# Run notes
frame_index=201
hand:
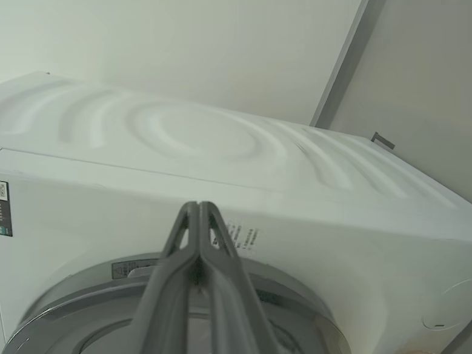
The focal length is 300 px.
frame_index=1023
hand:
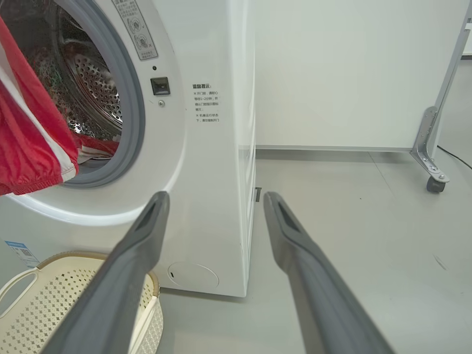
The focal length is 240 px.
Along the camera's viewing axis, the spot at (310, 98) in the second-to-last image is 87.5 cm out.
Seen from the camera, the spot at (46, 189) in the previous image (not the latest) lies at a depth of 27.1 cm.
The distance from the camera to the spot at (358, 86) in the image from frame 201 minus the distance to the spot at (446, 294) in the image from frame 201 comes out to 49.3 cm.
